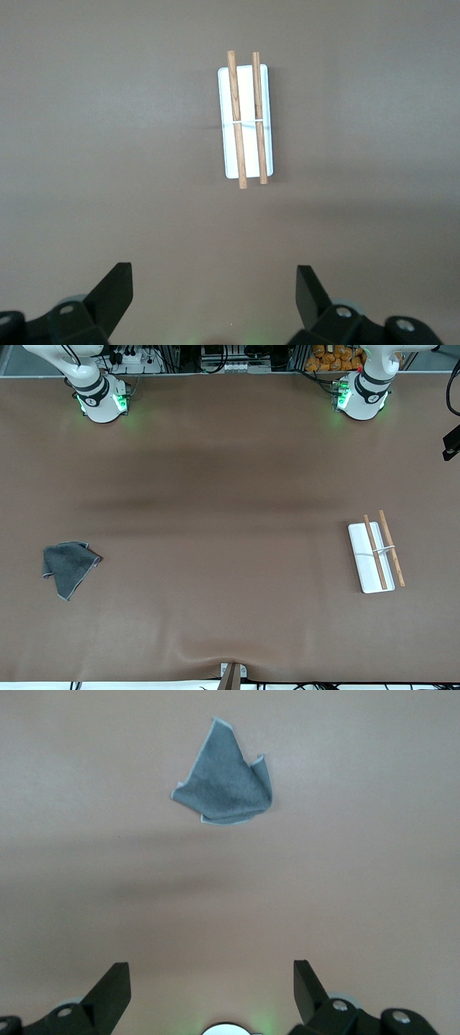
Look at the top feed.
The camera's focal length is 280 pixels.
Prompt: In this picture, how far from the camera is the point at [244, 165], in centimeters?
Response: 50.6 cm from the camera.

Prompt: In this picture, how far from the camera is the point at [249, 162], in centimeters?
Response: 59.0 cm from the camera.

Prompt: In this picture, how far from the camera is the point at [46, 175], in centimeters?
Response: 65.6 cm from the camera.

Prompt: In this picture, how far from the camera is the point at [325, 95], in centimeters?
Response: 59.7 cm from the camera.

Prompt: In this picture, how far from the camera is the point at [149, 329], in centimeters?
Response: 70.4 cm from the camera.

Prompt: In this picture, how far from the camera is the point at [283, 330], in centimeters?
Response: 68.6 cm from the camera.

